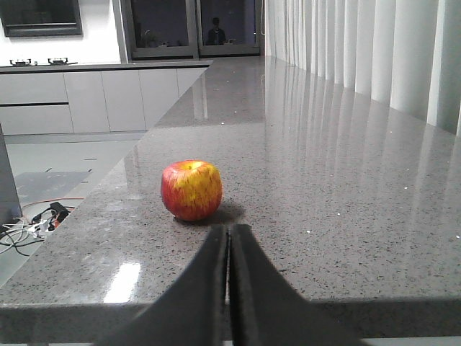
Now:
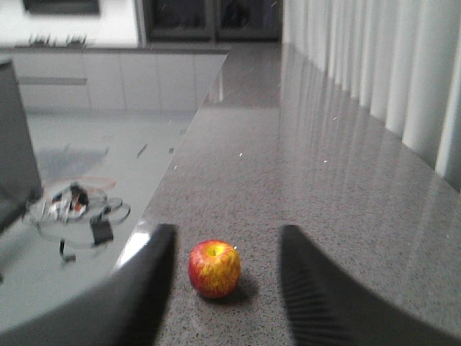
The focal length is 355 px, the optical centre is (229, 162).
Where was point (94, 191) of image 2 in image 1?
[77, 207]
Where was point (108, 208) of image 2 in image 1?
hidden
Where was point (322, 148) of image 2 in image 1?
[308, 114]
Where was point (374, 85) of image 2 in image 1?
[356, 61]
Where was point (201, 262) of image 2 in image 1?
[174, 174]
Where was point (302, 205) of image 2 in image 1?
[290, 151]
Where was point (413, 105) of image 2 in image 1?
[398, 63]
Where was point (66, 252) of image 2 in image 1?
hidden
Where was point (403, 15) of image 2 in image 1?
out of view
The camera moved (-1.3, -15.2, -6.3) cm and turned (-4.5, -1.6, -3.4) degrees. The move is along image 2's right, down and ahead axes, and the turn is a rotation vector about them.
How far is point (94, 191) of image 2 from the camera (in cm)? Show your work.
Match in image 1: (77, 207)
Lens distortion: small
Corrected for the turn = (77, 207) rotated by (4.5, 1.6, 3.4) degrees = (88, 170)
Shift in y = 170 − 191 = -21 px
Pixels from centre = 170 − 162 = 8 px
Depth = (focal length × move down − pixels from centre × move ahead) ÷ shift = (355 × (-15.2) − 8 × (-6.3)) ÷ (-21) = (-5396 − (-50.4)) ÷ (-21) = -5345.6 ÷ (-21) = 254.6 cm
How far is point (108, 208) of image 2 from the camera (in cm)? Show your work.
Match in image 1: hidden, so can't triangulate
Depth ≈ 232.0 cm
